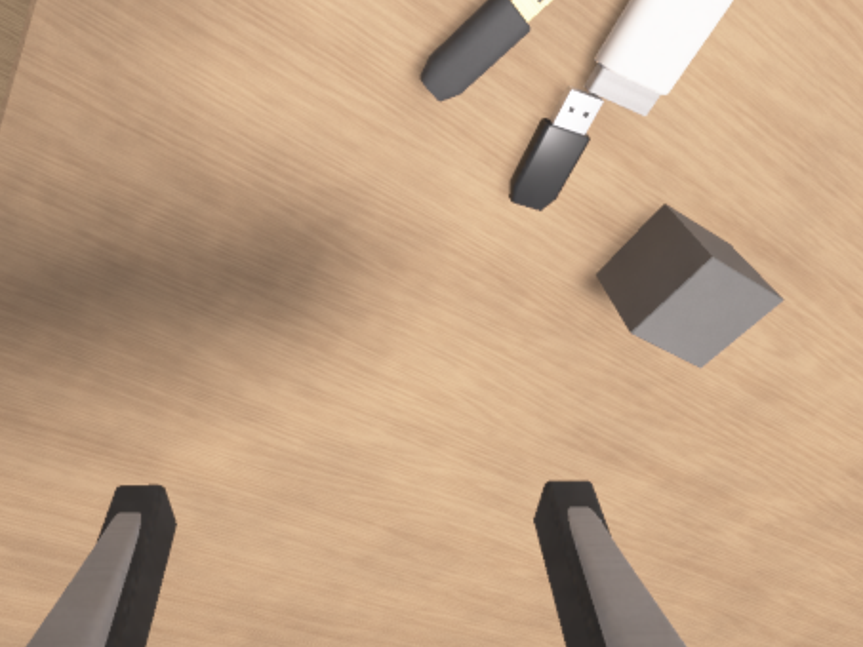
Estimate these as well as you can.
Question: what depth is the cube @ (684, 288) at
I need it in cm. Answer in JSON.
Answer: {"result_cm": 20.2}

Question: Tell me if the point at (854, 545) is further right than the fingers. Answer in JSON.
Answer: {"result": true}

Question: Moving forward 5 cm along where it's aimed, does the hand stay short of the plug @ (553, 151)? Answer in JSON.
Answer: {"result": true}

Question: The plug @ (486, 37) is on the left or the right of the end effector? Answer in JSON.
Answer: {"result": "right"}

Question: Is the plug @ (662, 27) positioned to the left or right of the gripper in this frame? Answer in JSON.
Answer: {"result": "right"}

Question: Which direction and how far sideways to align the fingertips with the plug @ (553, 151) in cm? Answer in JSON. Count right as positive.
Answer: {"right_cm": 6.6}

Question: Distance from the jaw tips to the plug @ (662, 27) along the approach axis in cm? Answer in JSON.
Answer: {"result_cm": 11.9}

